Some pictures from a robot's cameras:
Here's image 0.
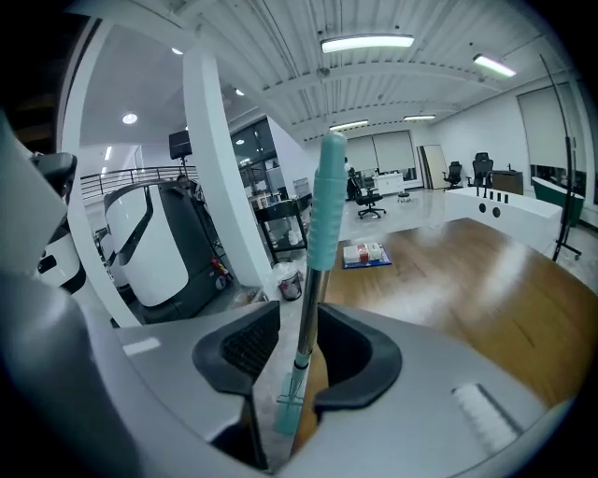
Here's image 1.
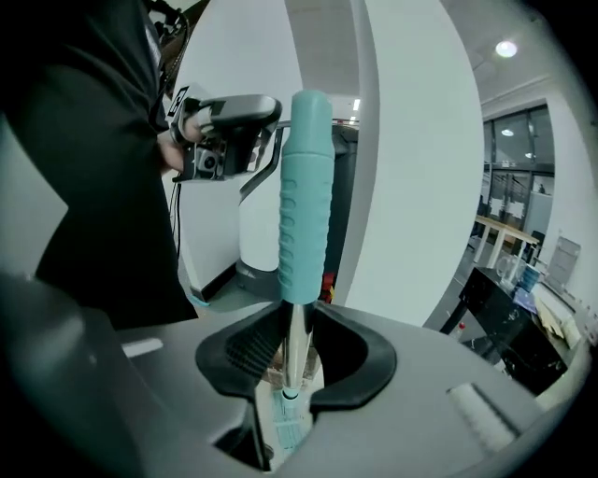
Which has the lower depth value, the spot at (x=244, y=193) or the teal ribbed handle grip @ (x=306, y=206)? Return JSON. {"result": "teal ribbed handle grip @ (x=306, y=206)"}
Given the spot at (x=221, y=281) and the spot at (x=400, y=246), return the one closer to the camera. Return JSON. {"result": "spot at (x=400, y=246)"}
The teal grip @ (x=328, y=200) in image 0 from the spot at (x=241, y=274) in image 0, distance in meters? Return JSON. {"result_m": 1.20}
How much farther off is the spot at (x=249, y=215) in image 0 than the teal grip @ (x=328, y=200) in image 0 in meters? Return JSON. {"result_m": 0.98}
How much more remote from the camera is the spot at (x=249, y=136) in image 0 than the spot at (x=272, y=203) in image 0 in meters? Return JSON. {"result_m": 4.52}
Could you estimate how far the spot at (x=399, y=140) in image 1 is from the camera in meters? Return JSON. {"result_m": 0.15}
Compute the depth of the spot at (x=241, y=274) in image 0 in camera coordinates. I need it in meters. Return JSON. {"result_m": 1.11}
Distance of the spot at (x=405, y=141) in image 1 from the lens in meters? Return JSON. {"result_m": 0.15}
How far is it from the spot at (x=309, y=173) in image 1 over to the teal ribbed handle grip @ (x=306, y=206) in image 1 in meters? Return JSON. {"result_m": 0.02}
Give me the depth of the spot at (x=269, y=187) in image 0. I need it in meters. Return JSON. {"result_m": 6.71}
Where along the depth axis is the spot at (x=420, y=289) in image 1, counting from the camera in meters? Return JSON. {"result_m": 0.20}
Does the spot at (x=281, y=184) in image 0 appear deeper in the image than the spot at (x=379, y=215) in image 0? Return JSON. {"result": true}
